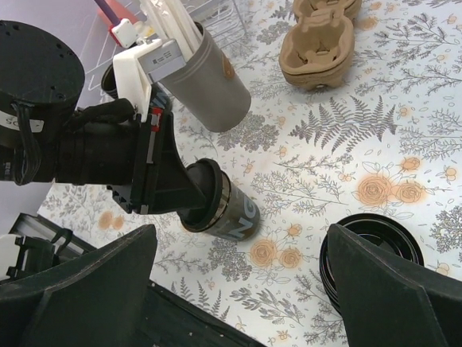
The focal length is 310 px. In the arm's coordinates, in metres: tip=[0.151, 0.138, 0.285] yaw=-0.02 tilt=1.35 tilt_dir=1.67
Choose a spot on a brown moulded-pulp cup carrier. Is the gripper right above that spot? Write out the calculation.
Brown moulded-pulp cup carrier: pixel (318, 45)
Going straight down, the gripper lands at: (349, 299)
Offset right in the image ≈ 0.012 m (measured in the arm's xy plane; from this camera angle, the point appears left of the landing spot)
Offset up in the image ≈ 0.383 m
Image right, in the arm's axes = (cos(yaw), sin(yaw)) = (cos(-0.02), sin(-0.02)) = (1.000, -0.020)
Image up, in the arm's axes = (-sin(yaw), cos(yaw)) = (0.020, 1.000)
Move = offset right * image right + offset up * image up = 0.012 * (1.000, -0.020) + 0.383 * (0.020, 1.000) = (0.020, 0.383) m
Target = tip + move = (0.151, 0.138) + (0.020, 0.383) = (0.171, 0.521) m
Length of the move = sqrt(0.020^2 + 0.383^2) = 0.384 m
Lined up (within 0.02 m)? 0.384 >= 0.02, so no
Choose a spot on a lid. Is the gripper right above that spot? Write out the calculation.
Lid: pixel (378, 229)
Going straight down, the gripper lands at: (349, 299)
Offset right in the image ≈ 0.051 m
Offset up in the image ≈ 0.052 m
Image right, in the arm's axes = (cos(yaw), sin(yaw)) = (cos(-0.02), sin(-0.02)) = (1.000, -0.020)
Image up, in the arm's axes = (-sin(yaw), cos(yaw)) = (0.020, 1.000)
Move = offset right * image right + offset up * image up = 0.051 * (1.000, -0.020) + 0.052 * (0.020, 1.000) = (0.052, 0.051) m
Target = tip + move = (0.151, 0.138) + (0.052, 0.051) = (0.203, 0.189) m
Length of the move = sqrt(0.052^2 + 0.051^2) = 0.073 m
Lined up (within 0.02 m)? 0.073 >= 0.02, so no
